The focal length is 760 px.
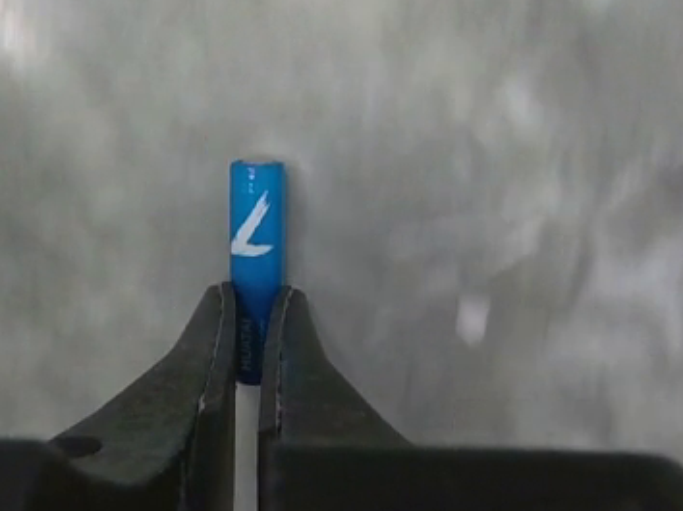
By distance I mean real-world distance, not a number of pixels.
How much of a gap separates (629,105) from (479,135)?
29 mm

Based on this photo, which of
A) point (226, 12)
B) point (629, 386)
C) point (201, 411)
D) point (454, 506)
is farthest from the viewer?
point (629, 386)

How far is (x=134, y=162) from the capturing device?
5.75 inches

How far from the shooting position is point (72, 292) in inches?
5.99

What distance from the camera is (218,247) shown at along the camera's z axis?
151mm

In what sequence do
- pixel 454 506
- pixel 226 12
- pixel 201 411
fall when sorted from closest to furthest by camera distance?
pixel 454 506 → pixel 201 411 → pixel 226 12

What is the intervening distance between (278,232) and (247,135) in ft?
0.066

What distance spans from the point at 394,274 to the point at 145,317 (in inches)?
2.03

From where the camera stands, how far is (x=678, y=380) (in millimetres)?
163

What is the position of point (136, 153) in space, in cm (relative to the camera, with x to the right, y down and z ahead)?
(-4.0, -2.0, 14.6)

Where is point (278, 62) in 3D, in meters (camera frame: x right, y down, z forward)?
(-0.012, -0.037, 0.142)

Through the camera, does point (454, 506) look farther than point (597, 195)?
No

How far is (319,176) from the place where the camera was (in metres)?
0.148

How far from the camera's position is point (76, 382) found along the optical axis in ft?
0.515

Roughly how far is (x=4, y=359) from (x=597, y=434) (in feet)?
0.411

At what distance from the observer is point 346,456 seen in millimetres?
34

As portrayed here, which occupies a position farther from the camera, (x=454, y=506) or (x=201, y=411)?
(x=201, y=411)

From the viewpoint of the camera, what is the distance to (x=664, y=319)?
0.159 m

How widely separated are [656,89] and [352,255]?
0.066 m

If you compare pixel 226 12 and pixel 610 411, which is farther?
pixel 610 411

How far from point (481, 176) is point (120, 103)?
0.072 m

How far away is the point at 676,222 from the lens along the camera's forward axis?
0.154 m

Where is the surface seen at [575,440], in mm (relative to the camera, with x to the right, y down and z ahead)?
(49, 39, 165)
